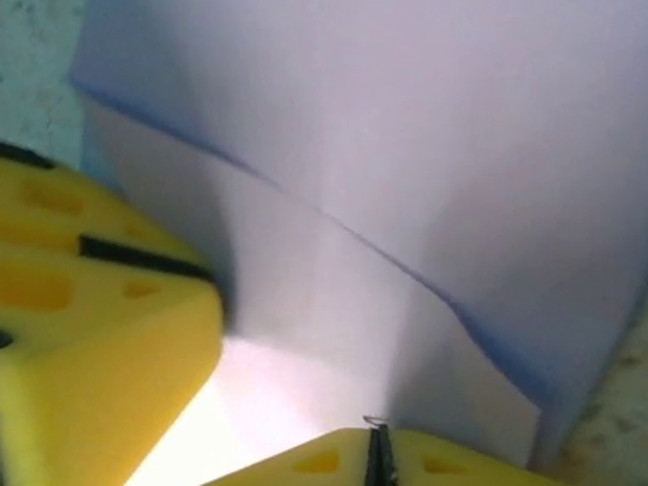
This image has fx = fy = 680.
How much distance separates the camera from the paper near (456, 18)? I need it in cm. Digits only.
7.2
Checking: how far is the point at (434, 354) from my camera right now? I need it in cm. Digits only.
8.7
How far does the camera sit from the point at (306, 122)? I need it in cm. Digits only.
9.0
Of the two, the point at (286, 368) and the point at (212, 483), which is closest to the camera?
point at (212, 483)
From this vantage point, how far off is the point at (251, 433)? I need it in cm. Digits only.
11.9
Work out how far the point at (487, 376) is from the camera's viewpoint. I need it in cm. Digits only.
8.3
depth from camera for the point at (635, 352)
I need it in cm. Digits only.
7.0
